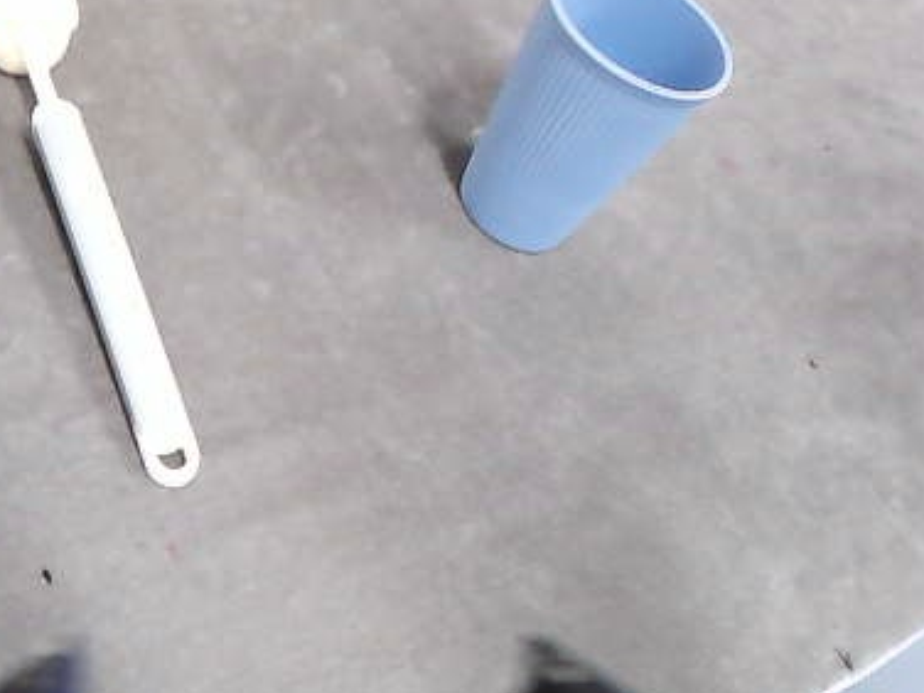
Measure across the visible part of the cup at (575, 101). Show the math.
Actual size ~ 7.0 cm
Edges: (521, 44), (638, 167)
Size in the image = sqrt((638 - 521)**2 + (167 - 44)**2) = 170 px
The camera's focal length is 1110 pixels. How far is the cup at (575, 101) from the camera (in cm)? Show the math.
Depth = focal length * actual size / size in the image = 1110 * 7.0 / 170 = 45.7 cm
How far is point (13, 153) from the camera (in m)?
0.44
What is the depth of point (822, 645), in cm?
45.6
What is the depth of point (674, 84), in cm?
46.6
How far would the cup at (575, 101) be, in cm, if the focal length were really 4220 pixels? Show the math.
Depth = focal length * actual size / size in the image = 4220 * 7.0 / 170 = 173.8 cm
